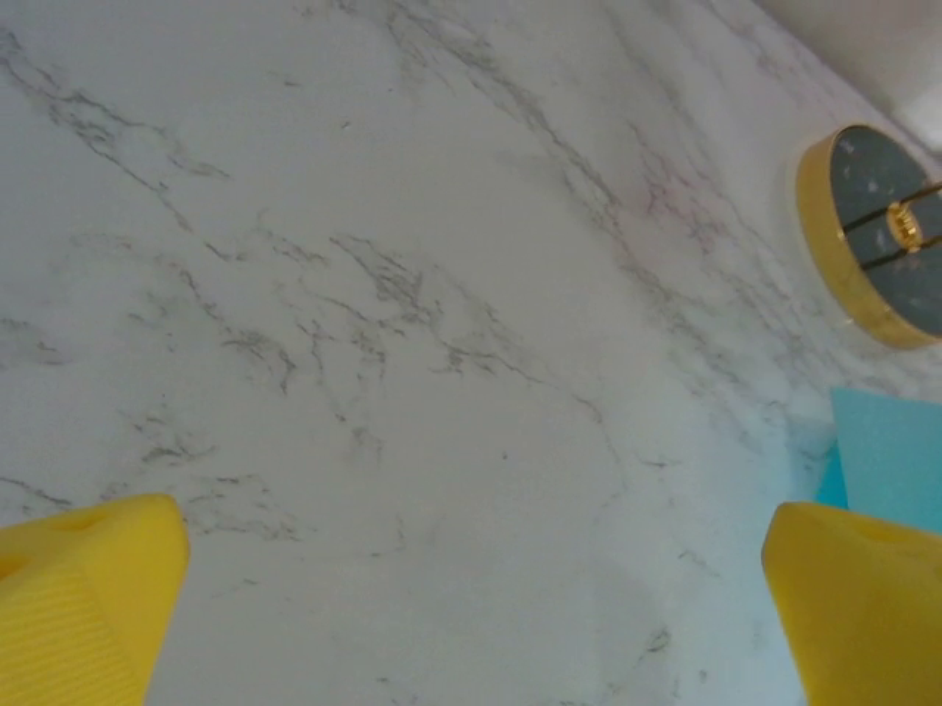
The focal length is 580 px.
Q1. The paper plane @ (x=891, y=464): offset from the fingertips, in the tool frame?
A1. right: 184 mm, down: 95 mm, forward: 130 mm

